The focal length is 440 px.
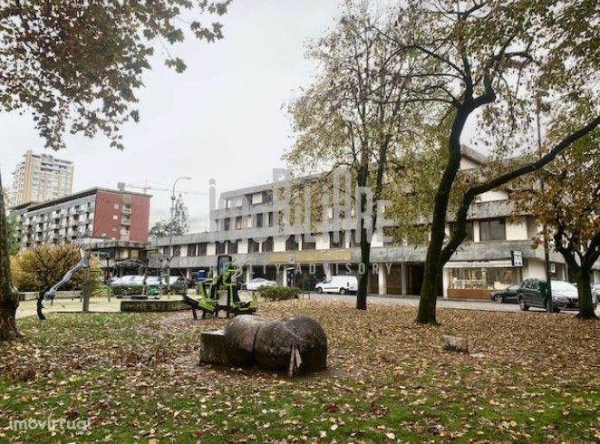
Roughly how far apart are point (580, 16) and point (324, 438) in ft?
36.0

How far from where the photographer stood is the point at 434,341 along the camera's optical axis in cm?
1211

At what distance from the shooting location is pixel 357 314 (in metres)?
19.2

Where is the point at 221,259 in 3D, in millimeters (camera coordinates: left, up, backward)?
(3685, -1768, -20797)

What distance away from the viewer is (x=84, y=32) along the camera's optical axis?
9.93 meters

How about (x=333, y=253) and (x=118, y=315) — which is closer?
(x=118, y=315)

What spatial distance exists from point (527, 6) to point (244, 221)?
59.2m

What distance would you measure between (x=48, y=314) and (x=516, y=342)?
17185 mm

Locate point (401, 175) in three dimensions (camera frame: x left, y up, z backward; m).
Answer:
(-5.17, 2.37, -22.44)

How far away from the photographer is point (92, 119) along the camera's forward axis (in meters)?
11.7

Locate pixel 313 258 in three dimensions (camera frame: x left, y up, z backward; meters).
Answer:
(-1.60, -4.46, -53.81)

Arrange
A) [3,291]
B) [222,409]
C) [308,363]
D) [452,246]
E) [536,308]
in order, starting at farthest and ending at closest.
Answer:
[536,308]
[452,246]
[3,291]
[308,363]
[222,409]

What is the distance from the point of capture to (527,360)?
963 centimetres

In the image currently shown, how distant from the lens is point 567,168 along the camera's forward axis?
1875 cm

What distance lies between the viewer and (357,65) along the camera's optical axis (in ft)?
66.2

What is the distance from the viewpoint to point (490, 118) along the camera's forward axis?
17.2 meters

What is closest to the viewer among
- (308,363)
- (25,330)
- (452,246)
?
(308,363)

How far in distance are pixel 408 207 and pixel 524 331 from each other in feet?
25.5

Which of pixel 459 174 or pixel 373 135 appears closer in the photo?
pixel 373 135

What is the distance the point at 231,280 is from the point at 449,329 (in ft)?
27.0

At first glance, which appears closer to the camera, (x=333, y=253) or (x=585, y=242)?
(x=585, y=242)

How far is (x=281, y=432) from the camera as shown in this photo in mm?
5227

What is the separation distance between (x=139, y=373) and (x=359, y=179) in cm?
1610
